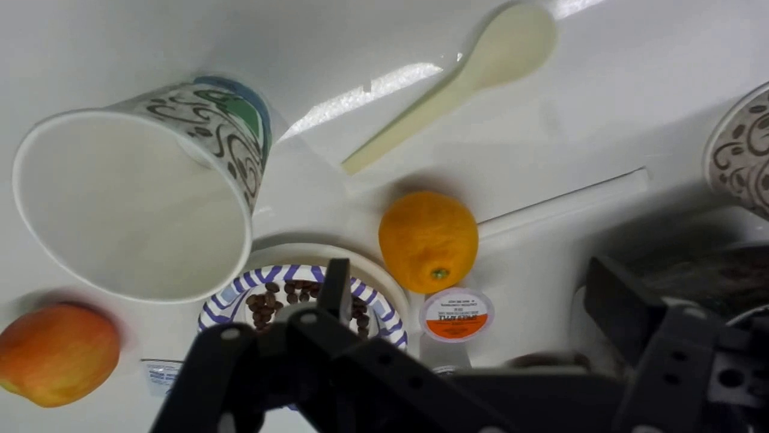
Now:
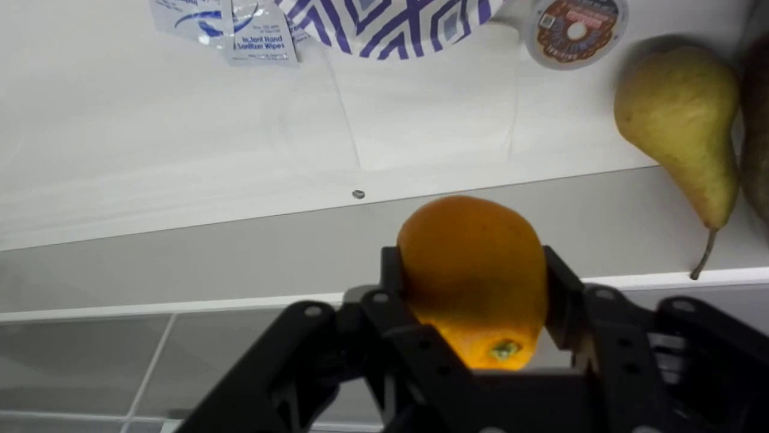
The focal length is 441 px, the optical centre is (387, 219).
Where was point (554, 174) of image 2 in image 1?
out of view
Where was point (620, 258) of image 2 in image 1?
out of view
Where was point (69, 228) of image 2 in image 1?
out of view
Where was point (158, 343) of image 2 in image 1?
out of view
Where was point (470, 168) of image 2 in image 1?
out of view
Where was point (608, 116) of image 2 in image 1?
hidden
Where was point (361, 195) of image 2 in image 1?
out of view
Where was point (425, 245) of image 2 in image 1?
moved
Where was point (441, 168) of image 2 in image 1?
out of view
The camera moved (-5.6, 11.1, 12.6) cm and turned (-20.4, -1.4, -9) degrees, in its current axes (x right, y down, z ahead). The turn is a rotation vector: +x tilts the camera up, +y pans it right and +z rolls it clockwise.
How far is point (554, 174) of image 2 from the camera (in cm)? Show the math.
Same point in image 1: out of view, so can't triangulate
Depth ≈ 37.8 cm
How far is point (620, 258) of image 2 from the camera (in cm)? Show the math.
Same point in image 1: out of view, so can't triangulate
Depth ≈ 35.9 cm
